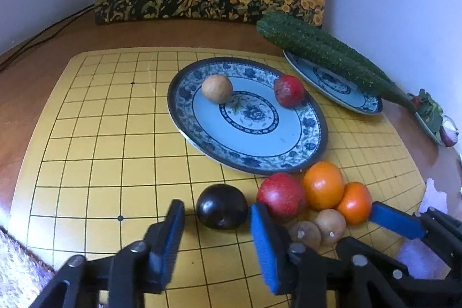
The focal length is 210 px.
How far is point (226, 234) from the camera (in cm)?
12.5
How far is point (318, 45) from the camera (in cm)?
23.4
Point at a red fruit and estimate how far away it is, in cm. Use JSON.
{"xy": [289, 89], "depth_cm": 18.3}
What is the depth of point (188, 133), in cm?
14.8
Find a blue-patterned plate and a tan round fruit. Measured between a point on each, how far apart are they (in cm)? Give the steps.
Blue-patterned plate: at (256, 136), depth: about 17.2 cm
Tan round fruit: at (215, 87), depth: about 17.3 cm
Difference across the image: about 5.3 cm
Depth difference = 17.3 - 17.2 = 0.1 cm
Total distance = sqrt(difference across the image^2 + depth difference^2) = sqrt(5.3^2 + 0.1^2) = 5.3 cm
